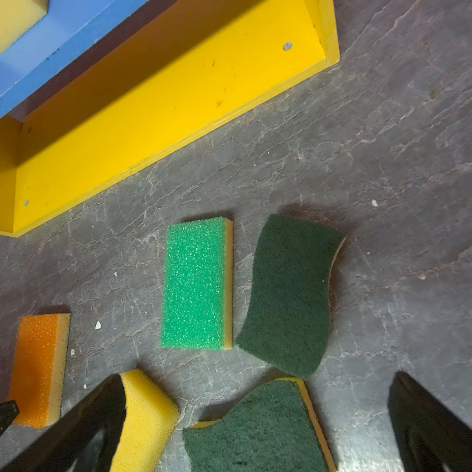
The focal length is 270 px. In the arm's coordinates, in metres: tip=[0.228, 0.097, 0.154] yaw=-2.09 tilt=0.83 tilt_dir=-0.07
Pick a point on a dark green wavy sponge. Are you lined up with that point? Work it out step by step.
Dark green wavy sponge: at (260, 433)
Where the gripper would land, going straight down: (321, 350)
Offset right in the picture: about -0.049 m
Offset up in the picture: about -0.058 m
Picture right, in the arm's axes = (cos(yaw), sin(yaw)) = (cos(-2.09), sin(-2.09)) = (-0.496, -0.868)
Picture up, in the arm's axes = (-sin(yaw), cos(yaw)) = (0.868, -0.496)
Move = offset right * picture right + offset up * picture up = -0.049 * (-0.496, -0.868) + (-0.058) * (0.868, -0.496) = (-0.026, 0.071) m
Goal = tip + move = (0.228, 0.097) + (-0.026, 0.071) = (0.202, 0.168) m
Length of the move = sqrt((-0.026)^2 + 0.071^2) = 0.076 m
Lined up (within 0.02 m)? 0.076 >= 0.02, so no
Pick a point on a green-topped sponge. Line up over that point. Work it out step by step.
Green-topped sponge: at (195, 283)
Where the gripper would land, going straight down: (321, 350)
Offset right in the picture: about -0.114 m
Offset up in the picture: about 0.050 m
Picture right, in the arm's axes = (cos(yaw), sin(yaw)) = (cos(-2.09), sin(-2.09)) = (-0.496, -0.868)
Picture up, in the arm's axes = (-sin(yaw), cos(yaw)) = (0.868, -0.496)
Move = offset right * picture right + offset up * picture up = -0.114 * (-0.496, -0.868) + 0.050 * (0.868, -0.496) = (0.100, 0.074) m
Goal = tip + move = (0.228, 0.097) + (0.100, 0.074) = (0.328, 0.171) m
Length of the move = sqrt(0.100^2 + 0.074^2) = 0.124 m
Already lined up (within 0.02 m)? 0.124 >= 0.02, so no
